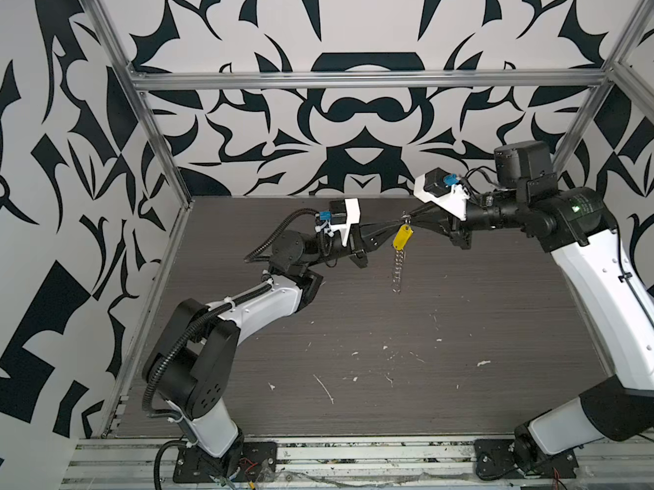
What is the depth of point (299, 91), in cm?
99.4
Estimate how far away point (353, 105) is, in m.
1.027
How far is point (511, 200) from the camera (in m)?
0.533
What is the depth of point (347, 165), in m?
1.174
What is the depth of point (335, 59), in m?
0.924
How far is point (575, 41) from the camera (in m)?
0.899
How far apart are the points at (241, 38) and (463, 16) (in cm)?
51.5
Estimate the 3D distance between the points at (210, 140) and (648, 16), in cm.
111.9
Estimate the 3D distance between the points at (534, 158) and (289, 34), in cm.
66.5
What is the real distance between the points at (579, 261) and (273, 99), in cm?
84.0
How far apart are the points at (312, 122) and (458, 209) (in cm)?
64.1
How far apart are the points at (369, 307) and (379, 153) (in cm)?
47.4
